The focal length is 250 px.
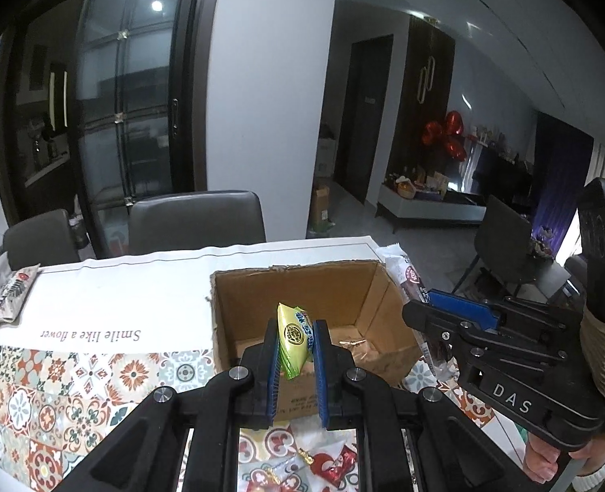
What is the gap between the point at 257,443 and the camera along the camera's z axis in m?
0.237

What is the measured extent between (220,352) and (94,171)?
4.883 ft

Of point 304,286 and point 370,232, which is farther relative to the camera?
point 370,232

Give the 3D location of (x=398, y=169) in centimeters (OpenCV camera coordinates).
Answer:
(100.1, -80.8, 237.9)

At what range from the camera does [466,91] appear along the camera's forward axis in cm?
199.1

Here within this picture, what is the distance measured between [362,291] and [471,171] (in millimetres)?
3266

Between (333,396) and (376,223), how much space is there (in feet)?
8.345

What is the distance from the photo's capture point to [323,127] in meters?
3.328

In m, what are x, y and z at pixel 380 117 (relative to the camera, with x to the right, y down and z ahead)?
(0.847, -1.404, 2.358)

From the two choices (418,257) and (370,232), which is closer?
(418,257)

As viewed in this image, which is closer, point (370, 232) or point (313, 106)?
point (313, 106)

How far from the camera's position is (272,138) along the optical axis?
119.9 cm

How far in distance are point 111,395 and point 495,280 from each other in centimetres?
230.3

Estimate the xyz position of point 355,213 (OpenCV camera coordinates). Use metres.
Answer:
(0.563, -0.350, 2.619)

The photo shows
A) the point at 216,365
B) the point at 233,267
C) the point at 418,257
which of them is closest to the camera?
the point at 216,365

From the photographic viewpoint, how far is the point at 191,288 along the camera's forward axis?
0.459 m

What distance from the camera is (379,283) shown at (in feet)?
1.130

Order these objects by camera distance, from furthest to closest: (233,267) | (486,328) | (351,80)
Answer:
1. (351,80)
2. (233,267)
3. (486,328)

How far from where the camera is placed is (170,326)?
1.229ft

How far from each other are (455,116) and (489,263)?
1796mm

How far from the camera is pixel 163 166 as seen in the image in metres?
1.180

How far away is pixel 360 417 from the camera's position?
0.062 meters

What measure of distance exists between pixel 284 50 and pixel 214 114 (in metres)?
0.475
